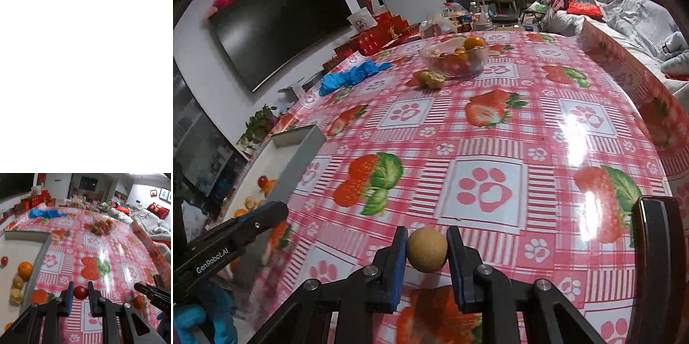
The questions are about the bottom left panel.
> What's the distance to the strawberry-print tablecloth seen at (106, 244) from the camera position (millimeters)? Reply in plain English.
Measured from the camera, the strawberry-print tablecloth seen at (106, 244) is 309 mm away.
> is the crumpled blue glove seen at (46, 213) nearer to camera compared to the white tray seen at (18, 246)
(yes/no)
no
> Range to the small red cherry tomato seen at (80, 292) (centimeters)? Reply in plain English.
The depth of the small red cherry tomato seen at (80, 292) is 11 cm.
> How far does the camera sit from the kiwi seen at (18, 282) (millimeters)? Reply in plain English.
The estimated depth of the kiwi seen at (18, 282) from the camera is 111 mm.
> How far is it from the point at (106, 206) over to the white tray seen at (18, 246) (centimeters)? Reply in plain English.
distance from the point at (106, 206) to the white tray seen at (18, 246) is roughly 253 cm
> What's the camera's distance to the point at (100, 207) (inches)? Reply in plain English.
The point at (100, 207) sits 81 in from the camera.
